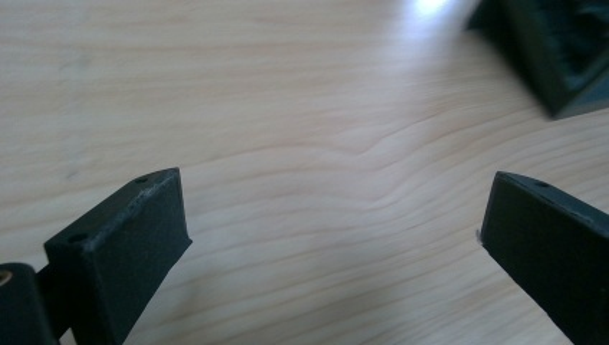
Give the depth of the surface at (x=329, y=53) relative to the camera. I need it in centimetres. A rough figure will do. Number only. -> 19
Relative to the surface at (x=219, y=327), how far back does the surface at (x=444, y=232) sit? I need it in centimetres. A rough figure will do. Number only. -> 3
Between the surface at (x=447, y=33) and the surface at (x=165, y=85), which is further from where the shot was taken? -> surface at (x=447, y=33)
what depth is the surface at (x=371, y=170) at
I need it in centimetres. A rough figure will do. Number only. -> 15
